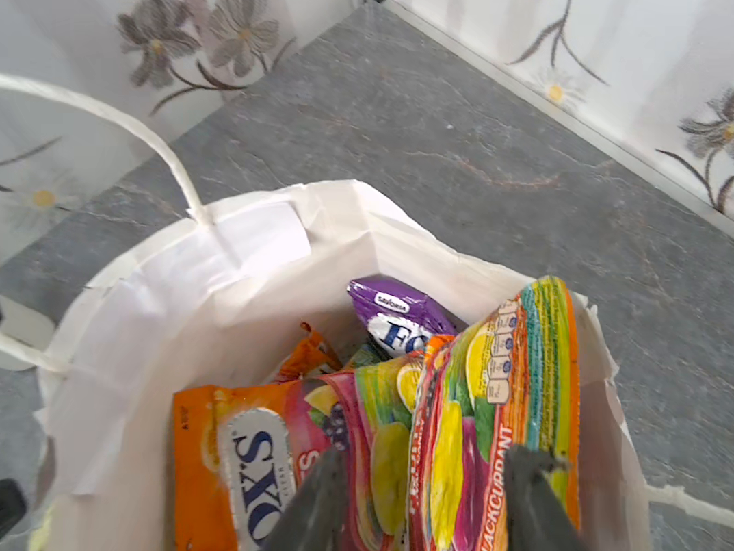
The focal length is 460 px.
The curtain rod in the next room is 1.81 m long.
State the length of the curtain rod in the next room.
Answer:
1.81 m
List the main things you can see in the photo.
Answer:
White bag, colorful candy packets, purple packet, grey surface, floral wall
Which way should the end effector shift to line up with the paper bag near (172, 273), left or right?
Answer:
left
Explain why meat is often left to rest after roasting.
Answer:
Resting lets the juices settle back through the meat, so less runs out when it is cut.
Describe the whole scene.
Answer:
An open white bag with a cord handle sits on a grey, marble-patterned surface and holds several brightly colored packets, including orange and purple ones. Behind it are pale walls decorated with grey flowers. Dark, blurry gripper tips show at the bottom edge.
